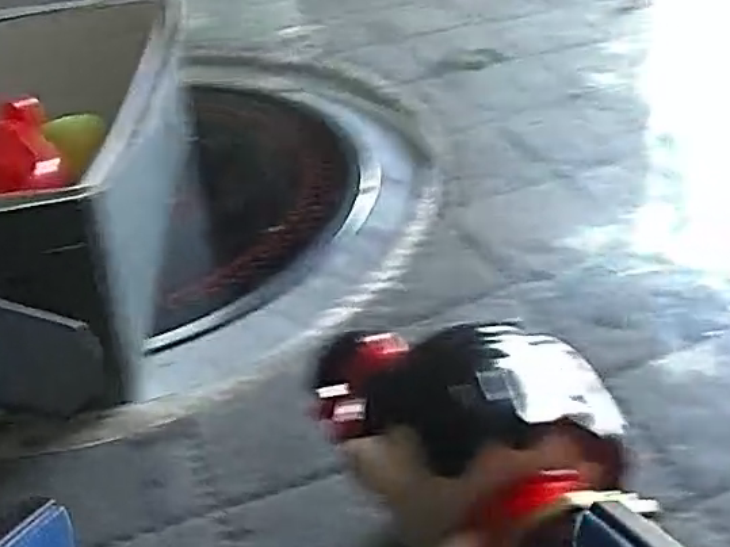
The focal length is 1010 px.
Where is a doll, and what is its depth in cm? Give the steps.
Location: (484, 436)
Edge pixels: (407, 544), (620, 417)
Size in the image = sqrt((620 - 407)^2 + (544 - 417)^2) = 248 px
True size: about 4.9 cm
Distance from the camera = focal length * true size / size in the image = 1010 * 4.9 / 248 = 20.0 cm
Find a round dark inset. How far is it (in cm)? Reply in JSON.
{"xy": [272, 180], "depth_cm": 40.5}
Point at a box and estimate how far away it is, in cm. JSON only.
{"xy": [77, 253], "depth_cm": 26.5}
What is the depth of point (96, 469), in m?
0.27
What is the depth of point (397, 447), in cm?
19.4
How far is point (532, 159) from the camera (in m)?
0.40
